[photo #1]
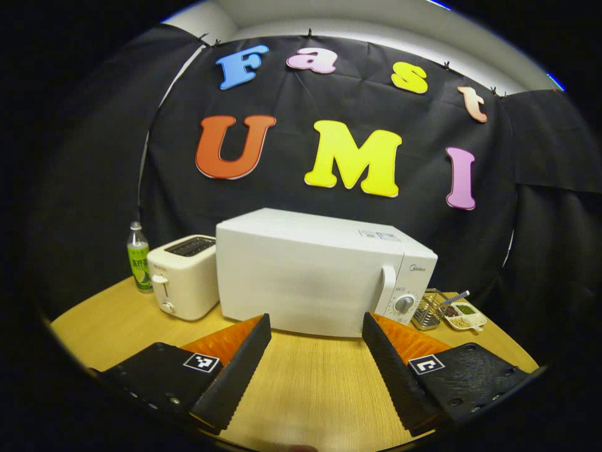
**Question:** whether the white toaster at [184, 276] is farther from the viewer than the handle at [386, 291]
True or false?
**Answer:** True.

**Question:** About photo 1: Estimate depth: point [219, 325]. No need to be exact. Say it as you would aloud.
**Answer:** Thirty-five centimetres.

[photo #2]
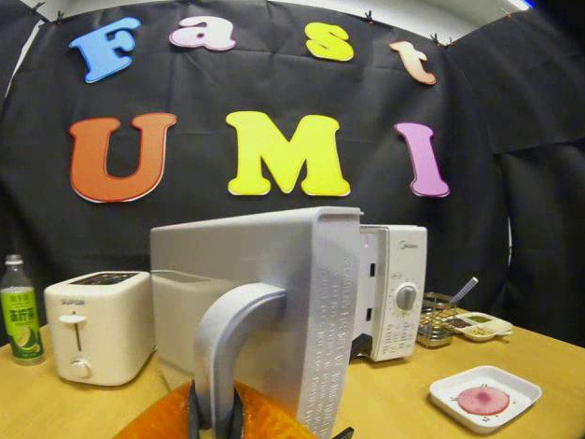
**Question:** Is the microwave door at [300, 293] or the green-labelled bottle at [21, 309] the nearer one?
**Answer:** The microwave door.

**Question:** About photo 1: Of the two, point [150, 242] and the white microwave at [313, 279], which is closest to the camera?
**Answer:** The white microwave at [313, 279].

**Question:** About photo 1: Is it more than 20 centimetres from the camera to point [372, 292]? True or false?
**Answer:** True.

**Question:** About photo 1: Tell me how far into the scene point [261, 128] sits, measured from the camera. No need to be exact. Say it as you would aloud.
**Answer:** Sixty-six centimetres.

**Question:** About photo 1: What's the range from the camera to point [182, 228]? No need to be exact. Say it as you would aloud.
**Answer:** Seventy-one centimetres.

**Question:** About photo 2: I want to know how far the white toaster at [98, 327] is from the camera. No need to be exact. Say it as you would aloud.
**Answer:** Twenty-eight centimetres.

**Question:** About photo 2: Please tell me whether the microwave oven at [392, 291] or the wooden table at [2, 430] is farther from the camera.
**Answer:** The microwave oven.

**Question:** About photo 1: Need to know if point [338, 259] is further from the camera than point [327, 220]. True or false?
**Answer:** False.

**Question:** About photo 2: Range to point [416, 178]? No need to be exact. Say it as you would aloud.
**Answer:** Eighty-nine centimetres.

